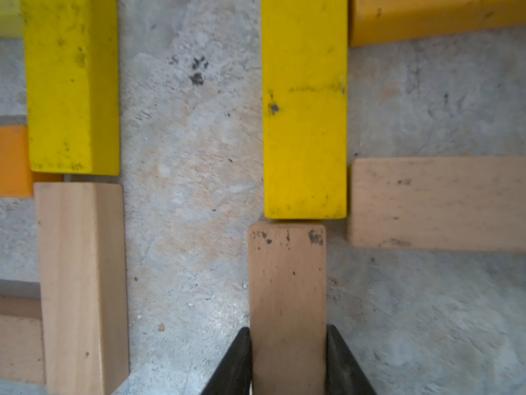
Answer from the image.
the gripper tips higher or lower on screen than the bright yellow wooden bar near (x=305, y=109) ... lower
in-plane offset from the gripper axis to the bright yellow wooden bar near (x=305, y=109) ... right by 1 centimetre, then up by 8 centimetres
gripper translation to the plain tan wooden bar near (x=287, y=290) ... right by 0 centimetres, then up by 3 centimetres, then back by 0 centimetres
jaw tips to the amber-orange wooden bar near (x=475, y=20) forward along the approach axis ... 3 centimetres
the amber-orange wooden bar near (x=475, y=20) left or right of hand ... right
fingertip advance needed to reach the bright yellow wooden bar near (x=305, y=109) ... 2 centimetres
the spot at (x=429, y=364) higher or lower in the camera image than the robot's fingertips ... lower
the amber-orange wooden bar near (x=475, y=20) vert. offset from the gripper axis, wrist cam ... up by 11 centimetres
